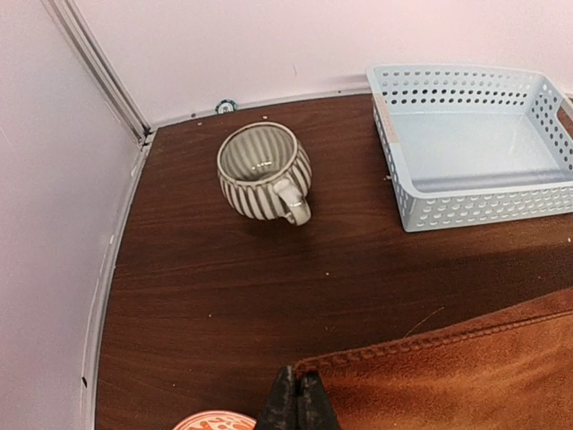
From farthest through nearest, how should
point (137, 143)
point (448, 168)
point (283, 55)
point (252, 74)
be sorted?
point (137, 143)
point (252, 74)
point (283, 55)
point (448, 168)

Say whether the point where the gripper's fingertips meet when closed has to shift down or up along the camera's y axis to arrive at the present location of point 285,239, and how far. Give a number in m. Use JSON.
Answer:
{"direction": "up", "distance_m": 0.036}

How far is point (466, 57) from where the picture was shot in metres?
0.394

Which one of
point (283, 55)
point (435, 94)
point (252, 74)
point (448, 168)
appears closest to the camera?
point (448, 168)

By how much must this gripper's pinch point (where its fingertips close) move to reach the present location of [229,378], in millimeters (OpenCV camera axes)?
(-64, 97, 169)

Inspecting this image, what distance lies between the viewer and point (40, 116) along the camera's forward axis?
282 millimetres

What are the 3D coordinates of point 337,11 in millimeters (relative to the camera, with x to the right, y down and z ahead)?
(61, -301, 352)

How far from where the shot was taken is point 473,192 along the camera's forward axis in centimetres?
23.2

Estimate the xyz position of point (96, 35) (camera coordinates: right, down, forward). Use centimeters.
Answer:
(-31.8, -30.2, 34.6)

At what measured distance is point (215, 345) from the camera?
28.2 cm

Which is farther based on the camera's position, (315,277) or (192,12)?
(192,12)

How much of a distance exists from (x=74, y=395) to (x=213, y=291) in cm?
25.3

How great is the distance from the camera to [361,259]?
304 mm

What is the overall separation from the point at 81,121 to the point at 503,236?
0.596 meters

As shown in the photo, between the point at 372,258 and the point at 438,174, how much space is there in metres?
0.140

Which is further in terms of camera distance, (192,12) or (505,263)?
(192,12)

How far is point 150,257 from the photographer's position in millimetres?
347

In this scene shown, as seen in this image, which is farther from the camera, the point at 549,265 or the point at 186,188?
the point at 186,188

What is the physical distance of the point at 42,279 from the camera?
278 millimetres

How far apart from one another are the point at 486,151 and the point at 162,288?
0.448 metres

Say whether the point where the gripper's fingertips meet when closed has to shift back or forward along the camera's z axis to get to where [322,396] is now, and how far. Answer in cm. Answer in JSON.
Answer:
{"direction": "back", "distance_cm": 2.0}

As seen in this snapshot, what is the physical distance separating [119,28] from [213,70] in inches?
6.88

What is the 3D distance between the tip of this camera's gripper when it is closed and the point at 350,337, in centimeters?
18.9

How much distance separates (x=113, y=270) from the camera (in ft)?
1.141

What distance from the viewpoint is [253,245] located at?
33.4cm

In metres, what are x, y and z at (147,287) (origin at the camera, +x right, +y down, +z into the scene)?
(-0.176, 0.076, 0.327)

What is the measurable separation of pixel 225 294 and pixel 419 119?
1.128 feet
